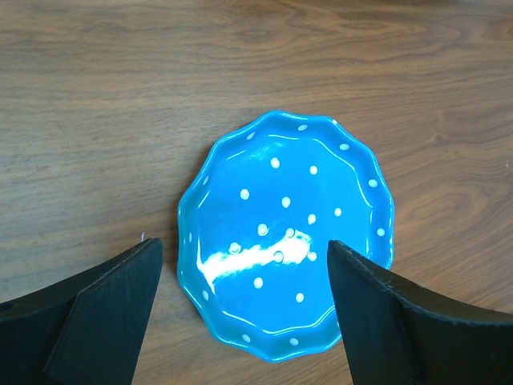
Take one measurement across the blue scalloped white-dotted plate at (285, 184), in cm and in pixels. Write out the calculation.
True size: about 19.0 cm
Edges: (213, 335), (350, 135)
Apparent size = sqrt((350 - 213)^2 + (335 - 135)^2) = 242 px
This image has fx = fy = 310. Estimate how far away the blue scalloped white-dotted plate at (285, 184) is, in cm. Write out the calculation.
Depth = focal length * true size / apparent size = 310 * 19.0 / 242 = 24.3 cm
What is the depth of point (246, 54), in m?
0.254
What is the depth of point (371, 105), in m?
0.307
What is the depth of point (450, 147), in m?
0.355
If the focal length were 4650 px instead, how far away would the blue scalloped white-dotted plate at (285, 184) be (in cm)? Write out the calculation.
Depth = focal length * true size / apparent size = 4650 * 19.0 / 242 = 365.1 cm
